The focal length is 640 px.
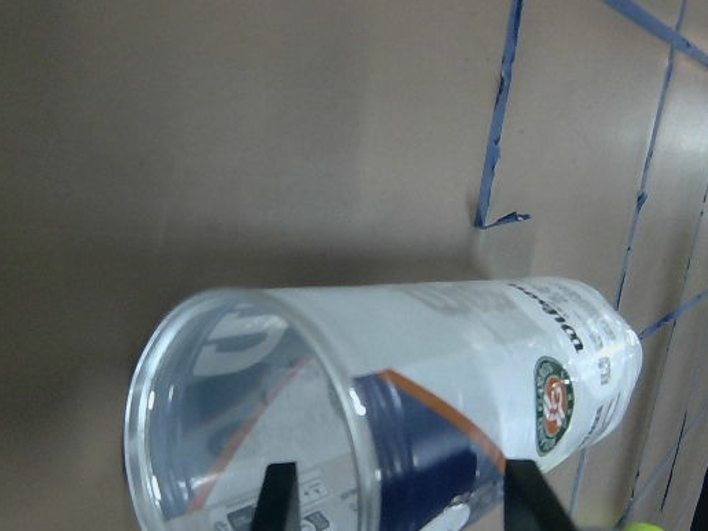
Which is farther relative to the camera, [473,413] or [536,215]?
[536,215]

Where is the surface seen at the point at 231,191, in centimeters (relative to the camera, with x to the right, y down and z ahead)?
(-3.2, -1.9, 16.8)

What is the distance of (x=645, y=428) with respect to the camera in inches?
27.43

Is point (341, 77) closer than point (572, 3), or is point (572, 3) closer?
point (341, 77)

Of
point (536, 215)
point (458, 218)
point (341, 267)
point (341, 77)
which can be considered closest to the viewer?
point (341, 77)

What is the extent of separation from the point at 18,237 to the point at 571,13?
10.56 inches

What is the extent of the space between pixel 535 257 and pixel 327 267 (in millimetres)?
170

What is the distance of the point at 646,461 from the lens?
0.75 m

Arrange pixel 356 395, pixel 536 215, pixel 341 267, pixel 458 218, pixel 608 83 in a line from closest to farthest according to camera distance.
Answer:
1. pixel 356 395
2. pixel 341 267
3. pixel 458 218
4. pixel 536 215
5. pixel 608 83

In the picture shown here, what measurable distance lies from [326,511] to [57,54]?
133 millimetres

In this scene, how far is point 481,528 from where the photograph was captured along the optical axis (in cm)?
37.6

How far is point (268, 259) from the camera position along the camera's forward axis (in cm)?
18.5

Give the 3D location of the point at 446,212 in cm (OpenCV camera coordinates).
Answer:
(3.7, -2.1, 25.6)

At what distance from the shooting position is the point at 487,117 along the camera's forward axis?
0.26 meters

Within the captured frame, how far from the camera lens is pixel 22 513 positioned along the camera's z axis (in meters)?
0.14

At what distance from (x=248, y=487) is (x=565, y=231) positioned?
25.2cm

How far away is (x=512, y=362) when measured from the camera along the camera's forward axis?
0.18 meters

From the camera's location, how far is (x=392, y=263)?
23.5cm

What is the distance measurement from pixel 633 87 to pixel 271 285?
1.009 feet

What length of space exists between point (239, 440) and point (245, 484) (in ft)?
0.04

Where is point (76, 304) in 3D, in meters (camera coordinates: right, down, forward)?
(-0.062, 0.009, 0.142)

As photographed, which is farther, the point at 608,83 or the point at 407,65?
the point at 608,83

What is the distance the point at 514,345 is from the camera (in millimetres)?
190
